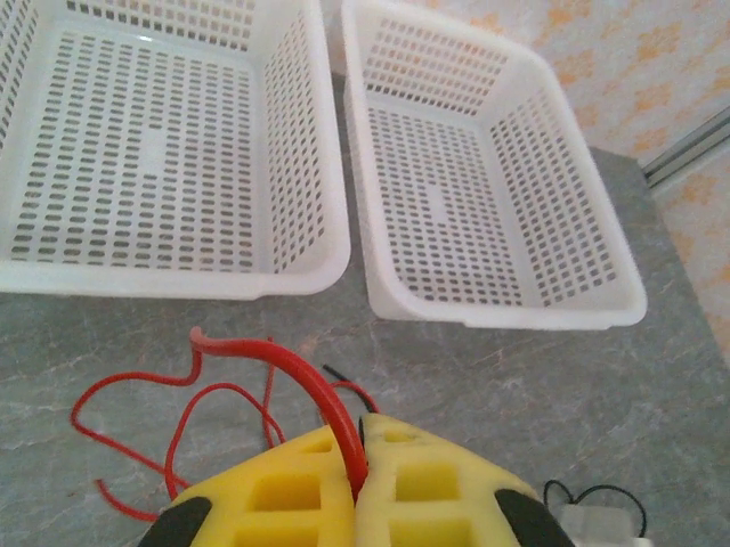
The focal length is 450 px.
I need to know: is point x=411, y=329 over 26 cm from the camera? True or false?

True.

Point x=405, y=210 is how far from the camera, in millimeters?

470 mm.

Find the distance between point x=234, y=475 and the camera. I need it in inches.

2.7 in.

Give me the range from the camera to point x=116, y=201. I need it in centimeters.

35.7 cm.

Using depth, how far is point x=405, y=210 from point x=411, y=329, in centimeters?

13.0 cm.

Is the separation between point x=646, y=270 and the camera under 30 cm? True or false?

False.

